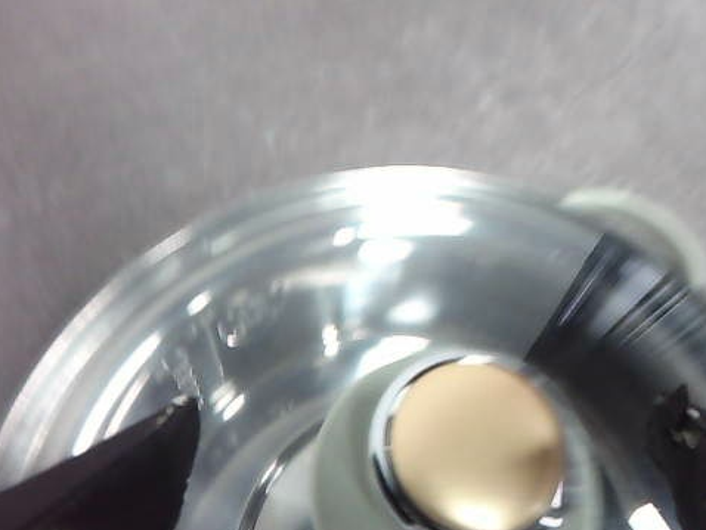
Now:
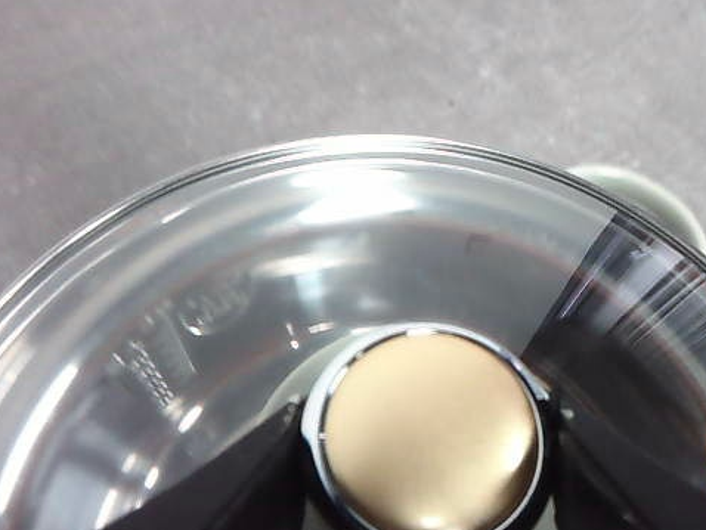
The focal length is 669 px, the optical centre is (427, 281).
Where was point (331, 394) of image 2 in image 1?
moved
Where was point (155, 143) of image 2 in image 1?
[173, 164]
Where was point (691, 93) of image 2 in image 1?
[677, 125]
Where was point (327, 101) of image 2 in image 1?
[336, 126]
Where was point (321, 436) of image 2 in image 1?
moved
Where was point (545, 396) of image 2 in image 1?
moved
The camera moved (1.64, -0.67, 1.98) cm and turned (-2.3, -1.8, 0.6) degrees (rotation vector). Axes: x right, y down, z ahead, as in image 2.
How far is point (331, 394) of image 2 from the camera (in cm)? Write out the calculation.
Same point in image 1: it moved, so can't triangulate
Depth ~ 11.4 cm
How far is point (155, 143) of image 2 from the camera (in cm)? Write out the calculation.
Same point in image 1: (173, 164)
Lens distortion: small
With the camera's turn undone = (173, 164) rotated by (2.3, 1.8, -0.6) degrees = (194, 140)
Parallax in x = 194 - 155 = 39 px
Pixels from centre = 194 - 427 = -233 px
Depth = (focal length * move right - pixels from centre * move ahead) / parallax = (669 * 1.64 - (-233) * 1.98) / 39 = (1097.16 - (-461.34)) / 39 = 1558.5 / 39 = 40.0 cm
